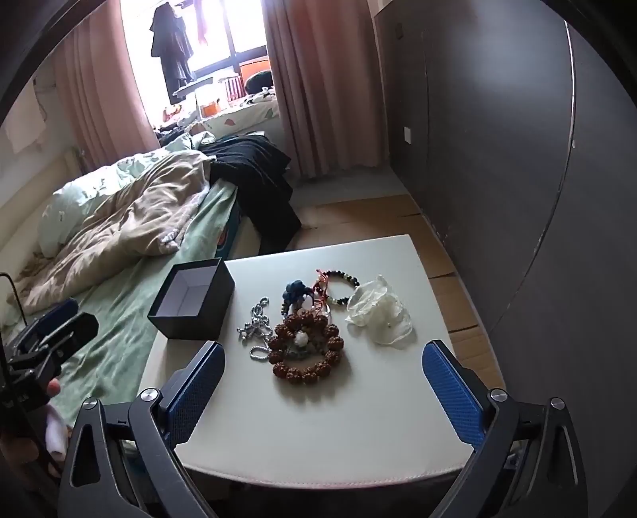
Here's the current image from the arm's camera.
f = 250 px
The nearer to the camera, of the spot at x=129, y=323 and the spot at x=366, y=121, is the spot at x=129, y=323.
The distance from the spot at x=309, y=146 to the spot at x=366, y=121 is 408 millimeters.
The direct distance between the spot at x=487, y=106 and the spot at x=452, y=454 works out to 778 millimeters.
